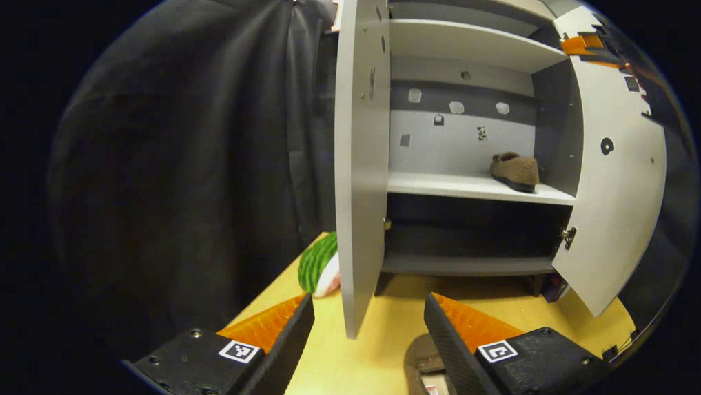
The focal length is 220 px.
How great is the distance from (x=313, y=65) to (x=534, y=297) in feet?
3.509

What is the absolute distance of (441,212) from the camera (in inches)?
25.16

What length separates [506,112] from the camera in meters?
0.464

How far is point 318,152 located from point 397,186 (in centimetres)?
42.2

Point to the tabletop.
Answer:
(356, 373)

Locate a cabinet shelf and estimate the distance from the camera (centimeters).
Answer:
(480, 188), 38.7 centimeters

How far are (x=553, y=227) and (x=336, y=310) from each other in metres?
0.618

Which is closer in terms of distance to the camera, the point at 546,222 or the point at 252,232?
the point at 546,222

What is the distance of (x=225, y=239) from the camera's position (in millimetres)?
514

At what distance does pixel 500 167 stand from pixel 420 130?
0.254 metres

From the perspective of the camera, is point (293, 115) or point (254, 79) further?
point (293, 115)

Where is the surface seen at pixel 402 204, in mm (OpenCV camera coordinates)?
(165, 26, 677)

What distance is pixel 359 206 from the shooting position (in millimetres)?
223

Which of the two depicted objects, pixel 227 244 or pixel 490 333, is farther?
pixel 227 244

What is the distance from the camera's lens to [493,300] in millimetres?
418

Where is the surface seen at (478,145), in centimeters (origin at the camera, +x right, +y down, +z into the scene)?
(35.6, -17.1, 53.0)

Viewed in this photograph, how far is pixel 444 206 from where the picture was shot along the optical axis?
2.059ft

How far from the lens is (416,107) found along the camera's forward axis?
21.77 inches

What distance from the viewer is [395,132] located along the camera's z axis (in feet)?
1.969
